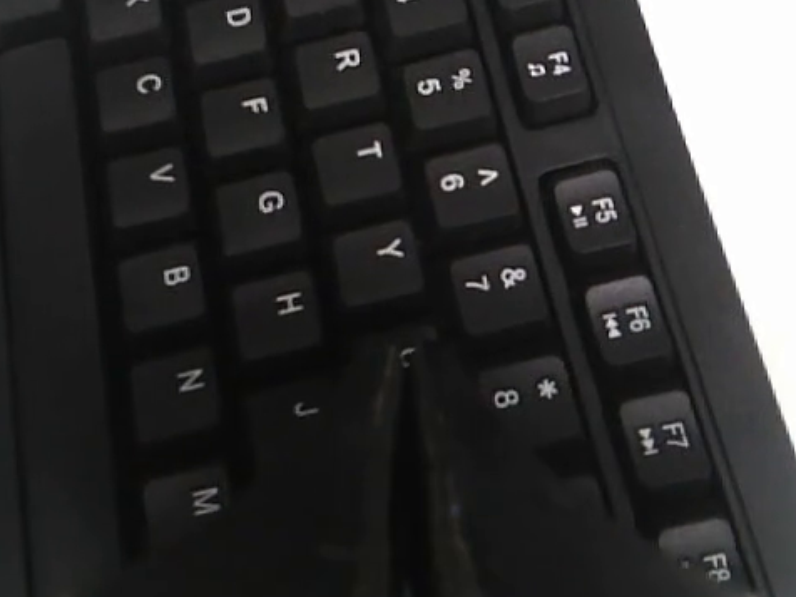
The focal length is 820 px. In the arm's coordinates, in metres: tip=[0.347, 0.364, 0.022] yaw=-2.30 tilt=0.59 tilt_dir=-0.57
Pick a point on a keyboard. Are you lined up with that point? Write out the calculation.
Keyboard: at (268, 106)
Spot straight below the gripper: (412, 441)
Gap right in the picture: about -0.028 m
Gap up in the picture: about 0.060 m
Picture right, in the arm's axes = (cos(yaw), sin(yaw)) = (cos(-2.30), sin(-2.30)) = (-0.666, -0.746)
Picture up, in the arm's axes = (-sin(yaw), cos(yaw)) = (0.746, -0.666)
Move = gap right * picture right + gap up * picture up = -0.028 * (-0.666, -0.746) + 0.060 * (0.746, -0.666) = (0.063, -0.019) m
Target = tip + move = (0.347, 0.364) + (0.063, -0.019) = (0.410, 0.345) m
Length of the move = sqrt(0.063^2 + (-0.019)^2) = 0.066 m
Lined up (within 0.02 m)? 0.066 >= 0.02, so no
